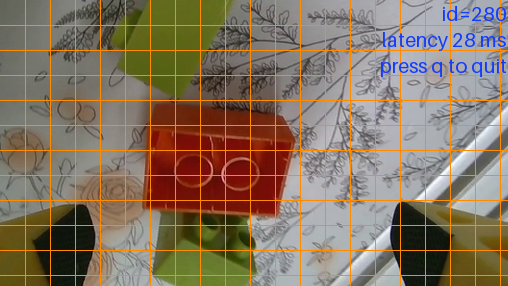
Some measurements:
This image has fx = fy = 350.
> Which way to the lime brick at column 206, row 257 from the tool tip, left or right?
Left.
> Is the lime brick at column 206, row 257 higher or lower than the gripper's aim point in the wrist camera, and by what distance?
Down 30 mm.
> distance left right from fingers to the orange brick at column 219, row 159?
Left 7 mm.
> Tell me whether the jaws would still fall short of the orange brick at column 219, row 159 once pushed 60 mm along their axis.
No.
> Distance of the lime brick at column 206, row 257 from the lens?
117 mm.
